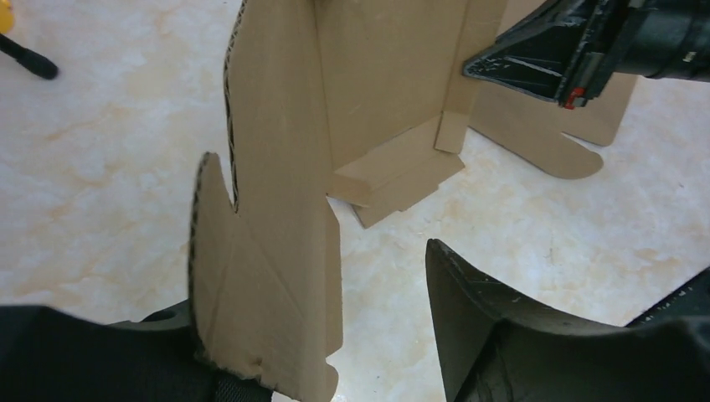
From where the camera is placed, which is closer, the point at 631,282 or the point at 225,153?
the point at 225,153

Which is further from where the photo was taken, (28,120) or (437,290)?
(28,120)

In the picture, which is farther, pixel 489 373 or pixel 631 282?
pixel 631 282

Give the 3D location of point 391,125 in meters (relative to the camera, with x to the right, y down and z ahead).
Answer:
(0.029, -0.073, 0.347)

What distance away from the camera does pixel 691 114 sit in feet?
1.467

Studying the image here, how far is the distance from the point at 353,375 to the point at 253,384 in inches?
9.32

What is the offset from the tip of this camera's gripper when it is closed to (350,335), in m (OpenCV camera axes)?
(-0.009, 0.096, 0.161)

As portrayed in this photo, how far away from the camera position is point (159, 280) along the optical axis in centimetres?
29.9

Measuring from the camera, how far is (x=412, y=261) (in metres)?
0.338

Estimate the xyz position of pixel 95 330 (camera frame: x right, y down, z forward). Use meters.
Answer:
(-0.030, 0.015, 0.041)

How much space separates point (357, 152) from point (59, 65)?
0.297 m

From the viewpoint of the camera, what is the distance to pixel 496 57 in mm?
292

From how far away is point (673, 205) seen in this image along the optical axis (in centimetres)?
40.2

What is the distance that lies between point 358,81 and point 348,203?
0.116 meters

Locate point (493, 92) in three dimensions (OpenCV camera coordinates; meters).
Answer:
(0.151, -0.123, 0.408)

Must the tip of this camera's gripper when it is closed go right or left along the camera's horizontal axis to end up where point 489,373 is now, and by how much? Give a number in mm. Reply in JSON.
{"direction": "right", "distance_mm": 26}

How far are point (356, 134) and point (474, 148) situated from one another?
0.138 m

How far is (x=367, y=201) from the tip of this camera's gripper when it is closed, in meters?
0.198

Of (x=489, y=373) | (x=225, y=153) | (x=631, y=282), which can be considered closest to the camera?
(x=489, y=373)

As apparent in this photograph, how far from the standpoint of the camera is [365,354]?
1.009 feet

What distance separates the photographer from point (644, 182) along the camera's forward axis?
0.406 m

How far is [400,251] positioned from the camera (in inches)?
13.35

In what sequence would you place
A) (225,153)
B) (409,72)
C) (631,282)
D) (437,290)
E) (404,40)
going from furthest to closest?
(631,282) > (225,153) > (409,72) > (404,40) > (437,290)

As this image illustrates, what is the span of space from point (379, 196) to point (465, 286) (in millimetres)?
256

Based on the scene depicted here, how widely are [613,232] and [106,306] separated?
484mm

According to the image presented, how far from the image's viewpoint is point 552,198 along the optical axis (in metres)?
0.381

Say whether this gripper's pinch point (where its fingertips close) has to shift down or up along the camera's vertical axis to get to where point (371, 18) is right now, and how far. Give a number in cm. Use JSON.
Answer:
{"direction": "up", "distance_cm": 14.2}
